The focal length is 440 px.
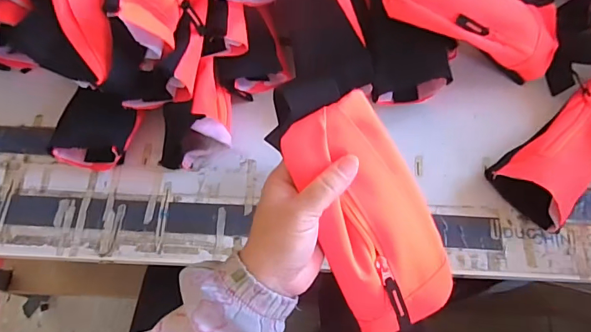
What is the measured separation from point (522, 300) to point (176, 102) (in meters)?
1.032

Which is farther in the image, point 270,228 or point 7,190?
point 7,190

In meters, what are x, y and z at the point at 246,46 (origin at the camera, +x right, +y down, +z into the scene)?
(-0.061, -0.148, 0.547)

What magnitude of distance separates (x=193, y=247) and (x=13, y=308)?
0.973 m

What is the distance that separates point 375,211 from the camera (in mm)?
341

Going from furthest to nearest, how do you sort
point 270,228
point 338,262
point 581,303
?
point 581,303 → point 338,262 → point 270,228

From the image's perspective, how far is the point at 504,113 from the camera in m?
0.573

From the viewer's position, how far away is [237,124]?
560mm

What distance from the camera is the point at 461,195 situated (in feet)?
1.743

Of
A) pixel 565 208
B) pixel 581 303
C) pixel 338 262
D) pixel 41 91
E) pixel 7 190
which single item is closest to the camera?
pixel 338 262

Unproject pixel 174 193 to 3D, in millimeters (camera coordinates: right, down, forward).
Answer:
(-149, 34, 534)

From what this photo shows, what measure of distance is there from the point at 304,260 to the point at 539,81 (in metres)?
0.451

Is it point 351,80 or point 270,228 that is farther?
point 351,80

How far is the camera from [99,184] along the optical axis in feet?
1.780

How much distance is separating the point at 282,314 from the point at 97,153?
341 millimetres

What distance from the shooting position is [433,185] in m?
0.535

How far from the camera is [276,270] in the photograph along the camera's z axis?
31.6cm

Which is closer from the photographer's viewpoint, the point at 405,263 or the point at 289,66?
the point at 405,263

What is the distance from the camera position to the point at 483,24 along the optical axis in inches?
20.35

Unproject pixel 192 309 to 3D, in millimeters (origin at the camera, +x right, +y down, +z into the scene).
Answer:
(-74, 103, 310)

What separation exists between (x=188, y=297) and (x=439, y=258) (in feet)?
0.733

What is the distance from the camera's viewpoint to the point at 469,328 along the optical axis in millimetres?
1123

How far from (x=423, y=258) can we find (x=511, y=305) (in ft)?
3.044
